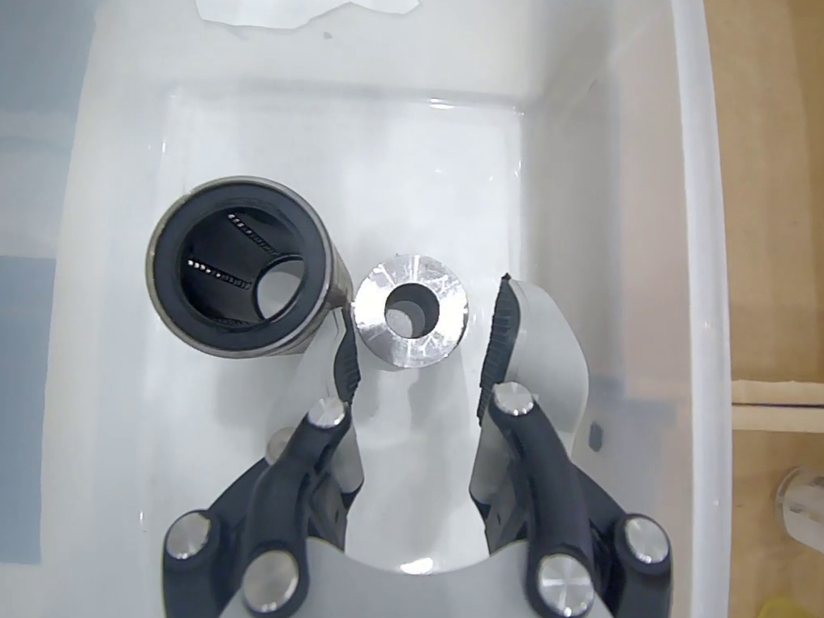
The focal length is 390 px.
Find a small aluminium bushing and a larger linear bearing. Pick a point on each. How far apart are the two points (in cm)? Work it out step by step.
Small aluminium bushing: at (413, 321), depth ≈ 14.0 cm
Larger linear bearing: at (242, 277), depth ≈ 14.2 cm
Offset across the image ≈ 6.5 cm
Depth offset = 14.2 - 14.0 = 0.2 cm
Distance = √(offset across the image² + depth offset²) = √(6.5² + 0.2²) = 6.5 cm
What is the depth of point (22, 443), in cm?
15.9
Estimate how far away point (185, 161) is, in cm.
17.6
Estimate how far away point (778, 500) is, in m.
0.189
